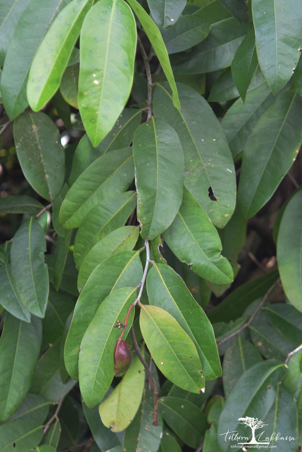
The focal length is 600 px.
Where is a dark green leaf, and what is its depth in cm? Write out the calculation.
Location: (157, 176)
Endpoints: (156, 235), (157, 119)
Size in pixels = sqrt((157 - 156)^2 + (235 - 119)^2) = 116 px
Actual size ≈ 10.2 cm
Depth = focal length * actual size / size in pixels = 600 * 10.2 / 116 = 52.8 cm
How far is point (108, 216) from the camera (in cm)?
54.5
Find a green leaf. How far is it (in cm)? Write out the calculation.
Location: (201, 150)
Endpoints: (165, 82), (228, 219)
Size in pixels = sqrt((228 - 165)^2 + (219 - 82)^2) = 151 px
Actual size ≈ 14.4 cm
Depth = focal length * actual size / size in pixels = 600 * 14.4 / 151 = 57.2 cm
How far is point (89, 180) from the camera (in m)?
0.549
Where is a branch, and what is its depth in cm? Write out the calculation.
Location: (150, 377)
Endpoints: (131, 326), (158, 424)
Size in pixels = sqrt((158 - 131)^2 + (424 - 326)^2) = 102 px
Actual size ≈ 9.0 cm
Depth = focal length * actual size / size in pixels = 600 * 9.0 / 102 = 52.9 cm
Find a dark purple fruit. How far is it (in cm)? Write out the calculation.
Location: (122, 357)
Endpoints: (120, 376), (123, 340)
Size in pixels = sqrt((123 - 120)^2 + (376 - 340)^2) = 36 px
Actual size ≈ 2.9 cm
Depth = focal length * actual size / size in pixels = 600 * 2.9 / 36 = 48.3 cm
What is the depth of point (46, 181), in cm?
62.6
